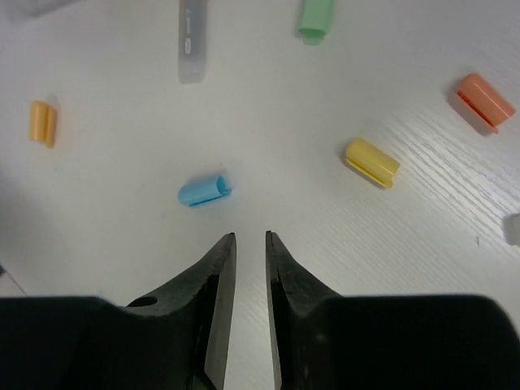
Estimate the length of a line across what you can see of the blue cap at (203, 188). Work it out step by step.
Real size ≈ 2.4 cm
Endpoints: (200, 177), (208, 202)
Size in the image = sqrt((208 - 200)^2 + (202 - 177)^2) = 26 px
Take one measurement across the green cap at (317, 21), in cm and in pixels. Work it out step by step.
Real size ≈ 2.6 cm
Endpoints: (298, 18), (331, 24)
Size in the image = sqrt((331 - 298)^2 + (24 - 18)^2) = 34 px
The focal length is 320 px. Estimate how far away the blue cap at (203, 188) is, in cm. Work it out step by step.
Distance = focal length * real size / size in the image = 320 * 2.4 / 26 = 29.5 cm
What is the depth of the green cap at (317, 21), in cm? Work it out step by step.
Distance = focal length * real size / size in the image = 320 * 2.6 / 34 = 24.5 cm
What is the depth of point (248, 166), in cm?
28.2
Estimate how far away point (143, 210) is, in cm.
31.2
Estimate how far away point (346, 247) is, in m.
0.263
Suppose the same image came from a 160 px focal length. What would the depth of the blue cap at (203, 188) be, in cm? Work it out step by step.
Distance = focal length * real size / size in the image = 160 * 2.4 / 26 = 14.8 cm
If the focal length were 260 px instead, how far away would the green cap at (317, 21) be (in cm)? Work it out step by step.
Distance = focal length * real size / size in the image = 260 * 2.6 / 34 = 19.9 cm
